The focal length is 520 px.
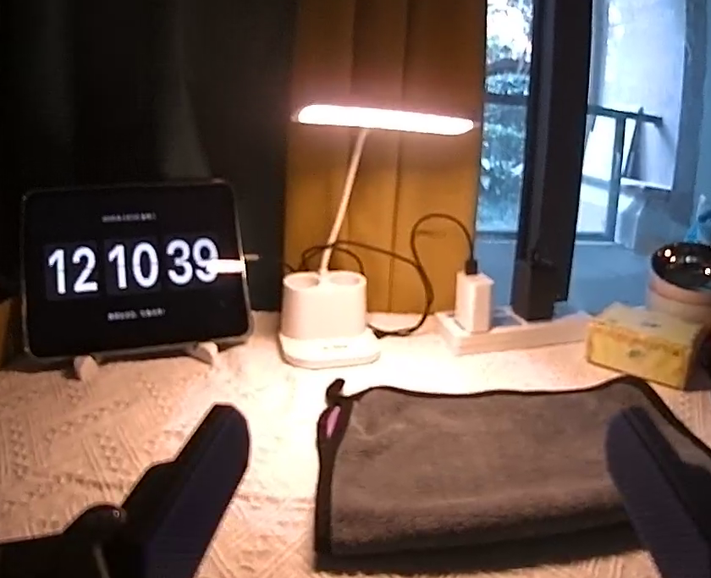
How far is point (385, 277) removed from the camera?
2.067 feet

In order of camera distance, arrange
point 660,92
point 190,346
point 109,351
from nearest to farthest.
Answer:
point 109,351, point 190,346, point 660,92

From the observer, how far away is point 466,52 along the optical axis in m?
0.509

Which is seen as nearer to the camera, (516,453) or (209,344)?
(516,453)

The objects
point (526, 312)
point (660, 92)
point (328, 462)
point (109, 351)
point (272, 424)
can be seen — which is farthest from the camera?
point (660, 92)

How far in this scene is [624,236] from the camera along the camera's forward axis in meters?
2.210

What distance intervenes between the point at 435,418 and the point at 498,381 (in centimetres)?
11.2

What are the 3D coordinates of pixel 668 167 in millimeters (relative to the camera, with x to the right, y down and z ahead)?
(1468, -577, 2086)

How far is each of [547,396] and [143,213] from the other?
1.485 ft

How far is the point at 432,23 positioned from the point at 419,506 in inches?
18.56

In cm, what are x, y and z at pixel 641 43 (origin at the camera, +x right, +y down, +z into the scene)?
(139.8, -124.1, 209.7)

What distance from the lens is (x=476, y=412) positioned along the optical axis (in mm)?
424

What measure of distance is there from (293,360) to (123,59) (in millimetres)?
382

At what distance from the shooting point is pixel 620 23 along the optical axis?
2168mm

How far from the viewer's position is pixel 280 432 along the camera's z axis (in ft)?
1.337

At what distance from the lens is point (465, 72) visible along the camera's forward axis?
51.9 centimetres

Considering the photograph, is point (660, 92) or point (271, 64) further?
point (660, 92)

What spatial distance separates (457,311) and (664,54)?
228.1cm

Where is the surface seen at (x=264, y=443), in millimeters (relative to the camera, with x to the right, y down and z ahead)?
(-73, 120, 390)

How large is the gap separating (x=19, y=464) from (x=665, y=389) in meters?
0.593

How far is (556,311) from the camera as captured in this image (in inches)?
23.97

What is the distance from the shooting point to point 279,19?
0.537 m

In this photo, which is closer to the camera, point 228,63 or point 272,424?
point 272,424
